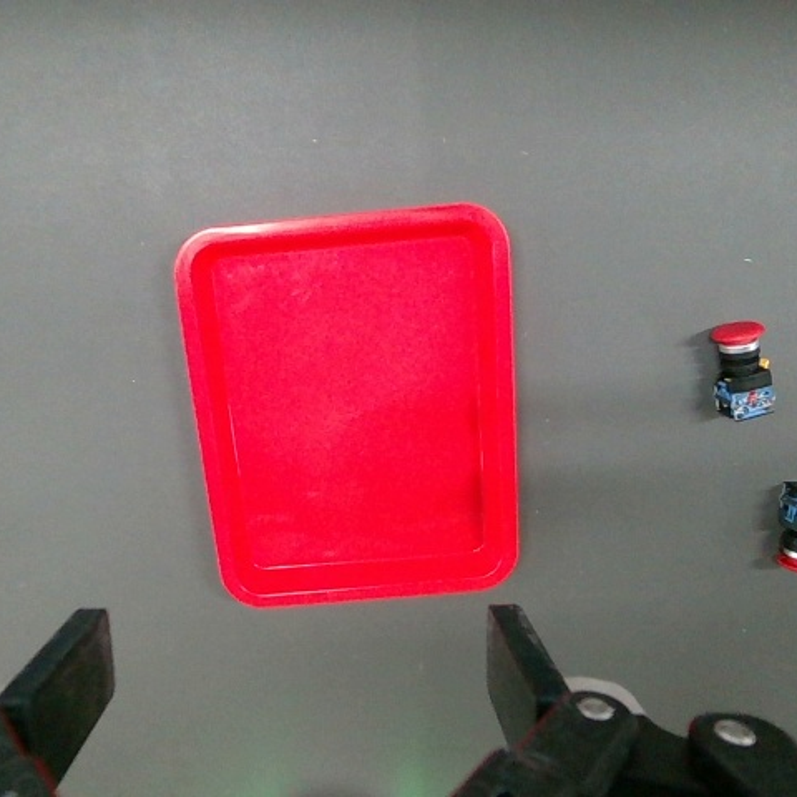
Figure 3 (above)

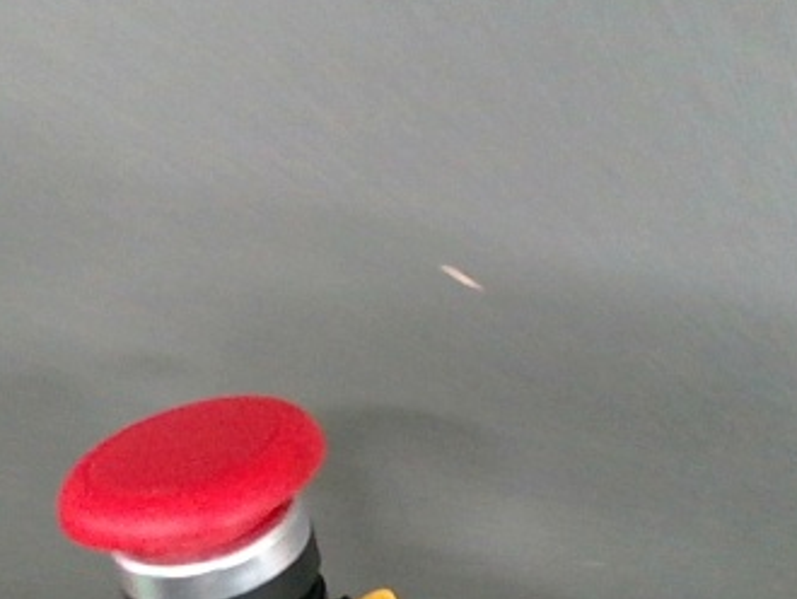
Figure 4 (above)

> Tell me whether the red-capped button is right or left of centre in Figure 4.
left
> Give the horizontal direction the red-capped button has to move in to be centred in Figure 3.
left
